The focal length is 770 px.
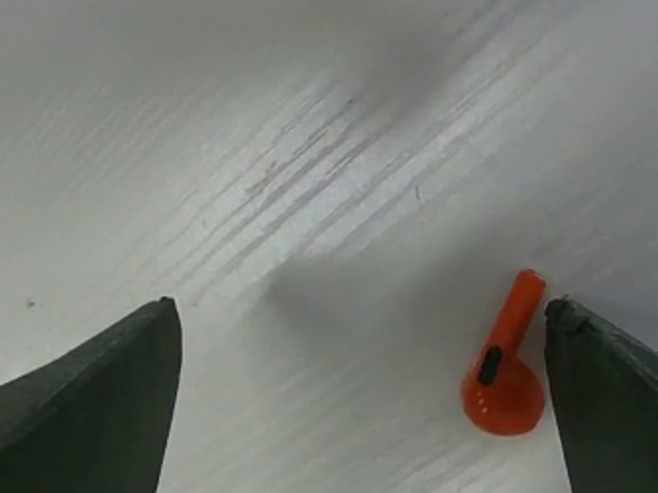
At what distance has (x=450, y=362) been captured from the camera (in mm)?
159

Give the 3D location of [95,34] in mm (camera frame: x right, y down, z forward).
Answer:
(-53, -49, 177)

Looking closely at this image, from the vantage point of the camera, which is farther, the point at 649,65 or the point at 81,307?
the point at 81,307

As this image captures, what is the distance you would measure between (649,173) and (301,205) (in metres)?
0.071

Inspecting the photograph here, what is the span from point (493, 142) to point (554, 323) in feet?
0.121

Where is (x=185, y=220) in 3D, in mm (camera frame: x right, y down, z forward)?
(-32, -6, 176)

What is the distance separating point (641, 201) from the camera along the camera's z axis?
0.462 feet

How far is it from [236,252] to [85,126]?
0.156 feet

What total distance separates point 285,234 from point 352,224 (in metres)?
0.016

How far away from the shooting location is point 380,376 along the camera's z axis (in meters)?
0.165

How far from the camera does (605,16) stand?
0.138 m

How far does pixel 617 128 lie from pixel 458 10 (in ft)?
0.125

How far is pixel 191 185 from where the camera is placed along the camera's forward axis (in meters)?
0.174

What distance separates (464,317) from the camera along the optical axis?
156 mm

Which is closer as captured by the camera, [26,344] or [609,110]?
[609,110]

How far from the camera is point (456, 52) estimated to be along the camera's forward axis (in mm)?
149

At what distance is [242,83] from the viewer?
0.166 meters

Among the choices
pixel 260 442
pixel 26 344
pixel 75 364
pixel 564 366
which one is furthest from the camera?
pixel 26 344

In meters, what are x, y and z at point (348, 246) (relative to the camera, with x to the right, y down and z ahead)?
(0.004, 0.000, 0.163)

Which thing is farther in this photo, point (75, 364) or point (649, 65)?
point (649, 65)

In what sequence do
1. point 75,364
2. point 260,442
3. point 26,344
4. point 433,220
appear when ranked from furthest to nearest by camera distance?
point 26,344 → point 260,442 → point 433,220 → point 75,364

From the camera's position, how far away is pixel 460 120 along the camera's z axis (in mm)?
151

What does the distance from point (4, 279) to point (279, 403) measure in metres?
0.079
